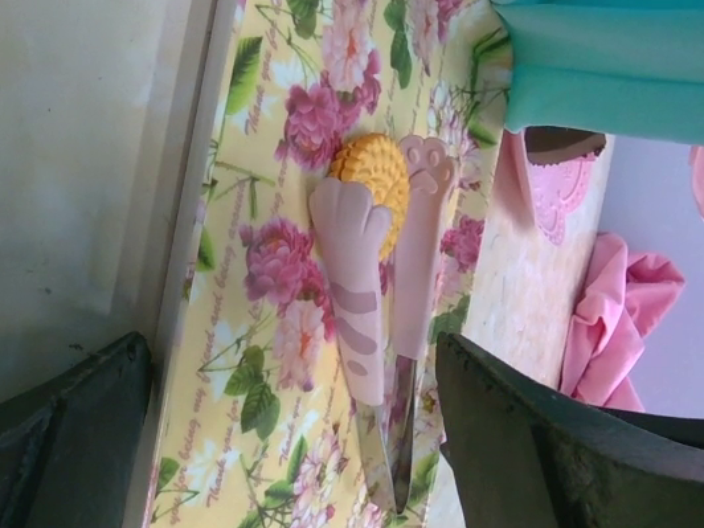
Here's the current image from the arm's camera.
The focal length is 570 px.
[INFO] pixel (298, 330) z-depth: 202 mm
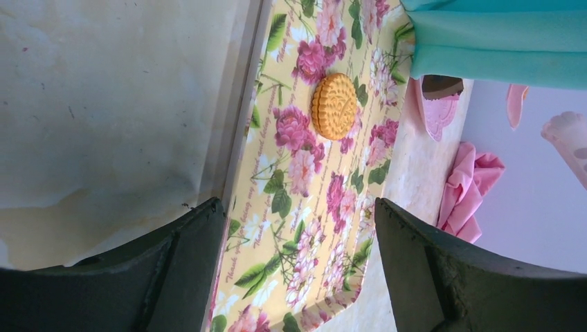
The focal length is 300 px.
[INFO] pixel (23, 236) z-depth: 101 mm
